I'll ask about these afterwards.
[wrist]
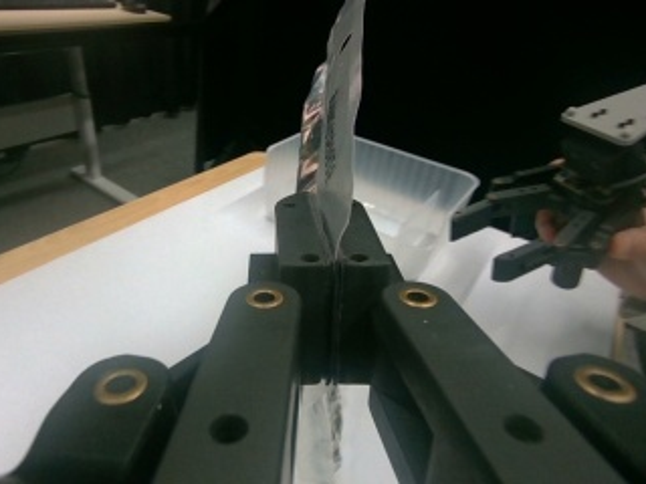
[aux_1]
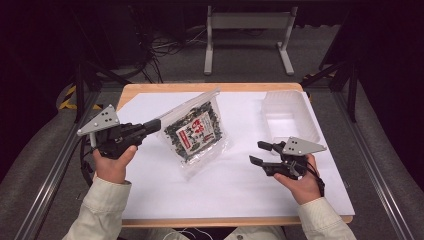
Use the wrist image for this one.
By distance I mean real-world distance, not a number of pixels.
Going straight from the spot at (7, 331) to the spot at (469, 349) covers 0.416 m.
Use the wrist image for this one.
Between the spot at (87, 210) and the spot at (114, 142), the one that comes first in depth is the spot at (87, 210).
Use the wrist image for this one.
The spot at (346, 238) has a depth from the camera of 0.095 m.
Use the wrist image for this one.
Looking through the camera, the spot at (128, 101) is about 2.405 m away.
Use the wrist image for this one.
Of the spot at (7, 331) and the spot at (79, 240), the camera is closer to the spot at (7, 331).
